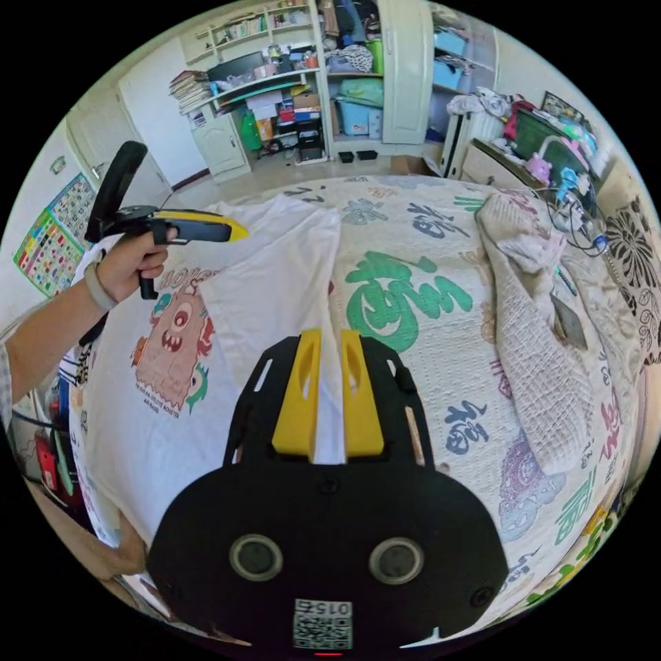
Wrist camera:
Query: Check whether the spot at pixel (394,245) lies at a greater depth than the spot at pixel (180,217). Yes or no?
Result: yes
Query: Length of the straight line joining the spot at pixel (331,374) and the spot at pixel (379,311)?
Result: 9.3 cm
Query: How far away from the viewer does the spot at pixel (379,311) sit?
Result: 22.5 cm
